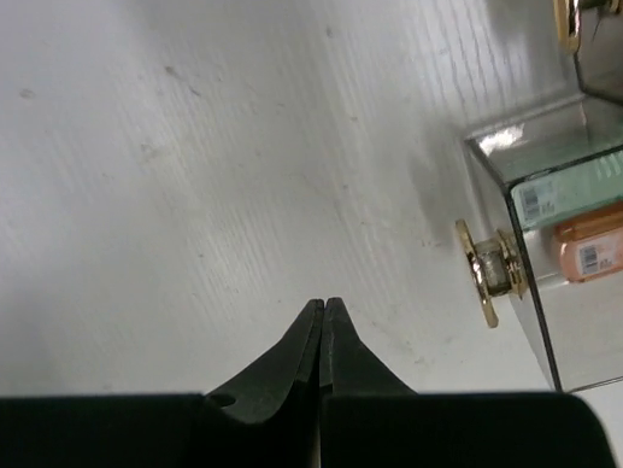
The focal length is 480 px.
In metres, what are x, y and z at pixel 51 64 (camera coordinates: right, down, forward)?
(-0.101, -0.065, 0.192)

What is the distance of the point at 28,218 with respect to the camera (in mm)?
221

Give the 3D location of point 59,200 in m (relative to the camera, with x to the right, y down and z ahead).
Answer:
(-0.110, -0.014, 0.215)

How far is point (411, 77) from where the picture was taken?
179mm

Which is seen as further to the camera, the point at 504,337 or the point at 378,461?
the point at 504,337

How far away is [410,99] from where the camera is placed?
18.2 centimetres

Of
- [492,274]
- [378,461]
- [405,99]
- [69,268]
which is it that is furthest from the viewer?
[69,268]

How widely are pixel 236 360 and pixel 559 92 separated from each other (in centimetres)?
18.8

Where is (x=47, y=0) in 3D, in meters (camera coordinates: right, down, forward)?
(-0.097, -0.086, 0.183)

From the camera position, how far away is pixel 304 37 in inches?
6.99

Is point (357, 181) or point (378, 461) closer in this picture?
point (378, 461)

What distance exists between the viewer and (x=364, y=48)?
17.7 centimetres

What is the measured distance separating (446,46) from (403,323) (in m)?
0.12

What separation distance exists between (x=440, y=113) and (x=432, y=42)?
0.03 meters

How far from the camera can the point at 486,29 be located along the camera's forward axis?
169 millimetres

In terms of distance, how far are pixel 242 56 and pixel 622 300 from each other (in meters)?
0.20

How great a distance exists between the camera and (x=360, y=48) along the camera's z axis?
0.580ft

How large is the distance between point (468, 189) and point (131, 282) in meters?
0.16

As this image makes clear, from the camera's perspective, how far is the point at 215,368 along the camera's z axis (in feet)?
0.80

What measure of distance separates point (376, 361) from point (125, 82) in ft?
0.51

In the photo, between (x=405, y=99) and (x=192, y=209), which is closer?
(x=405, y=99)

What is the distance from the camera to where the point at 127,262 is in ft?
0.74

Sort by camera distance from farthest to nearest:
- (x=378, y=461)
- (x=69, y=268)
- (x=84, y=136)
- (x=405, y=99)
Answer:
(x=69, y=268), (x=84, y=136), (x=405, y=99), (x=378, y=461)
